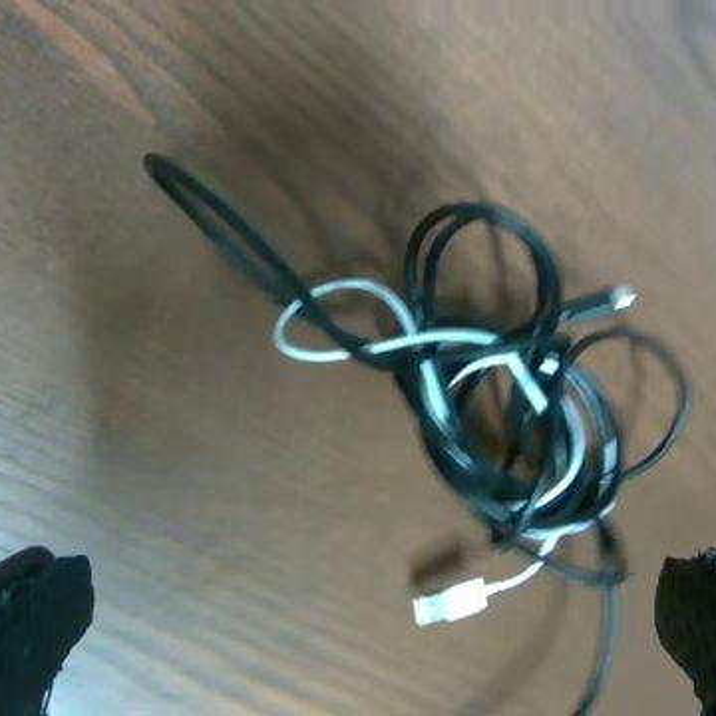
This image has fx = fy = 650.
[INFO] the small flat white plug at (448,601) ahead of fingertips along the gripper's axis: 11.8cm
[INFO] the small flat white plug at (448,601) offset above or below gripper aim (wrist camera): down by 12.8cm
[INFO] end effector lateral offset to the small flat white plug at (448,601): right by 2.8cm
